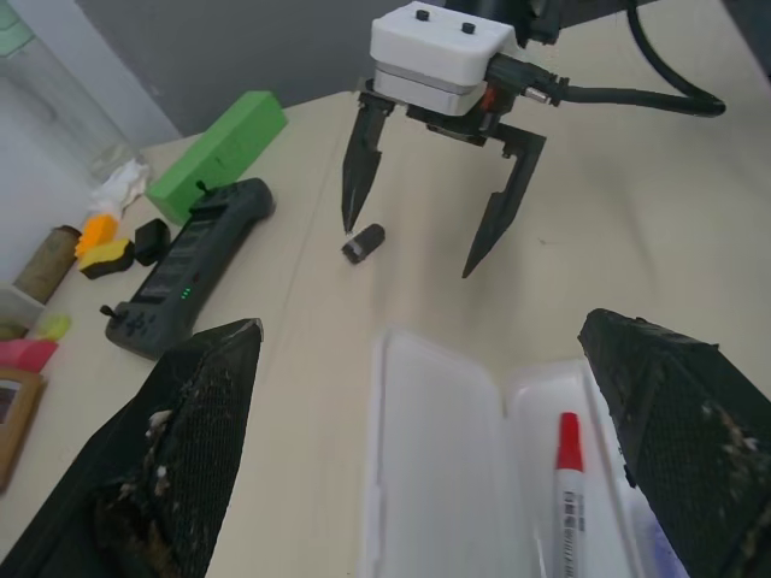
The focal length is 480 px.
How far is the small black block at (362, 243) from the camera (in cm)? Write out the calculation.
Actual size ≈ 4.1 cm
Edges: (347, 257), (382, 226)
Apparent size = √((382 - 347)² + (257 - 226)²) = 47 px
Distance = focal length × actual size / apparent size = 480 × 4.1 / 47 = 41.9 cm
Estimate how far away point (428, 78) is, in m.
0.188
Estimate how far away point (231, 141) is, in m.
0.595
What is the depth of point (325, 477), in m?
0.307
